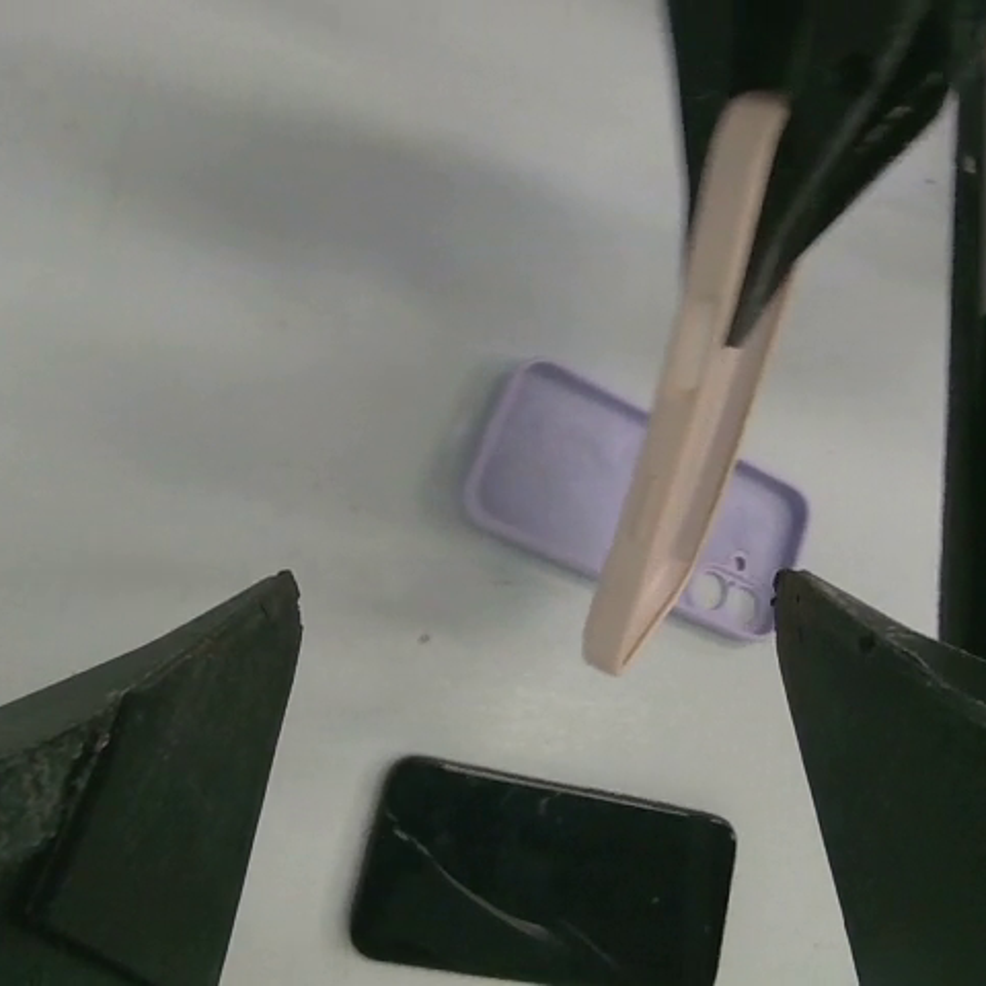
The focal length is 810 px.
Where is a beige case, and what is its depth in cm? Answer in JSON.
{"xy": [683, 454], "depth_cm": 18.9}
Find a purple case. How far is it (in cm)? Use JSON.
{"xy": [549, 463], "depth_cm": 33.5}
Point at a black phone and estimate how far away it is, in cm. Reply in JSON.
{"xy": [545, 874], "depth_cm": 30.1}
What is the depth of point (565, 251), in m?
0.355
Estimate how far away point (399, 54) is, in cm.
34.5
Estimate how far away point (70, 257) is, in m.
0.290
